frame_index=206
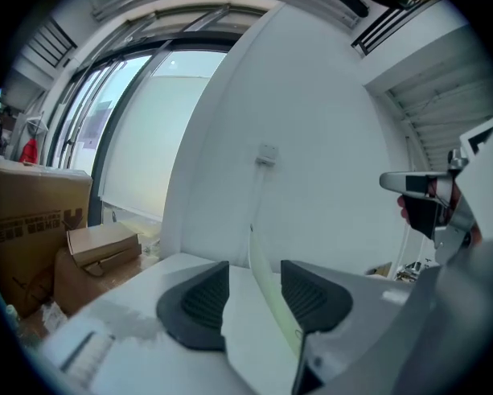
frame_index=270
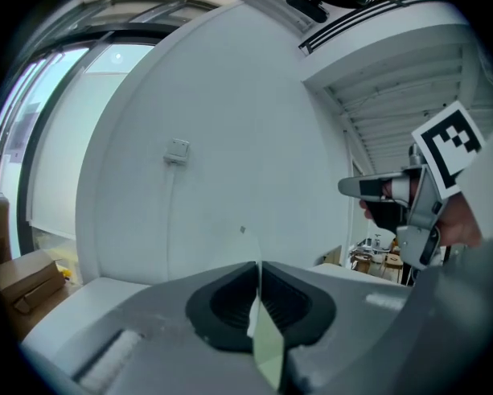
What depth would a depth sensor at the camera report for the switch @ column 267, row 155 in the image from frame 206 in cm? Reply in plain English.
49.1 cm from the camera.
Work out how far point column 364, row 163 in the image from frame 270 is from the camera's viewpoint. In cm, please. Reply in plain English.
It's 203.9 cm away.
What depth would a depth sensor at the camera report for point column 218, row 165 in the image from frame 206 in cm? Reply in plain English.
The camera is 49.6 cm from point column 218, row 165 in the image from frame 206.
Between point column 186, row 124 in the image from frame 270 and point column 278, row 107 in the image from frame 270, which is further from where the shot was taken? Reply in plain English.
Point column 278, row 107 in the image from frame 270, it's more distant.
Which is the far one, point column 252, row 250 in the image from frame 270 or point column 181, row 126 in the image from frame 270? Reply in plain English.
Point column 252, row 250 in the image from frame 270 is further.
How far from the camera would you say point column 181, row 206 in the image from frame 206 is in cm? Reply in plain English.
Point column 181, row 206 in the image from frame 206 sits about 45.9 cm away.
